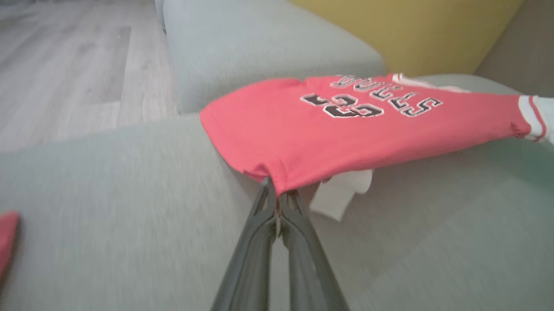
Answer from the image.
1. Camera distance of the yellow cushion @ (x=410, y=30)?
About 56.6 centimeters.
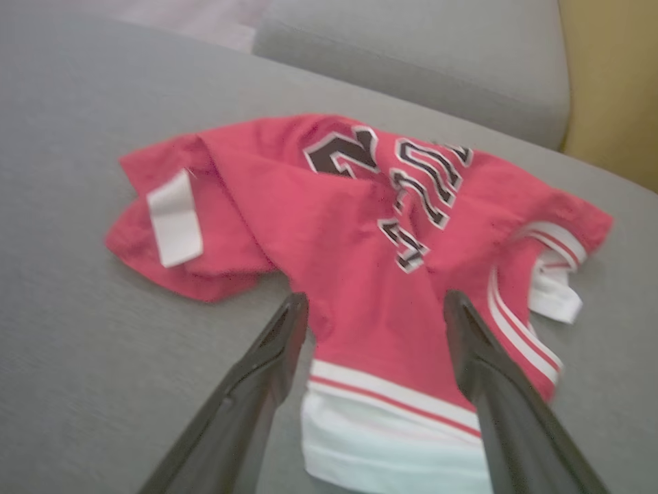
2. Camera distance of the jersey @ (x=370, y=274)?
About 23.0 centimeters.
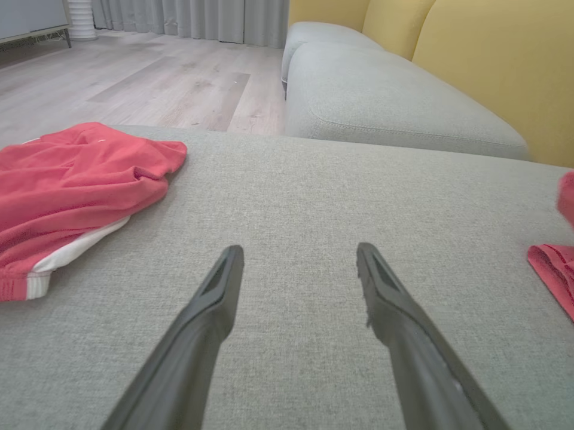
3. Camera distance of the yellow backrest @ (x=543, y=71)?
About 70.2 centimeters.
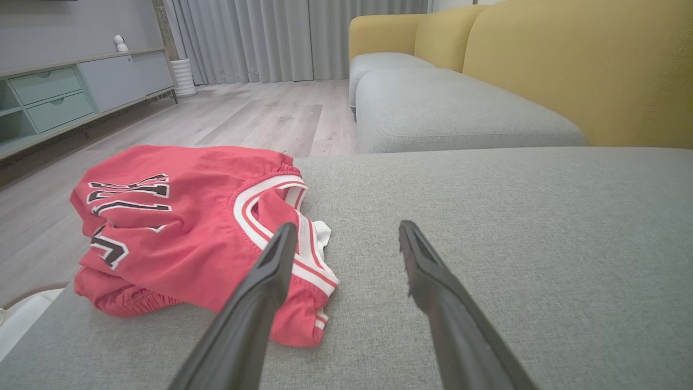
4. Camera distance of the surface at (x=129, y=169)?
About 26.3 centimeters.
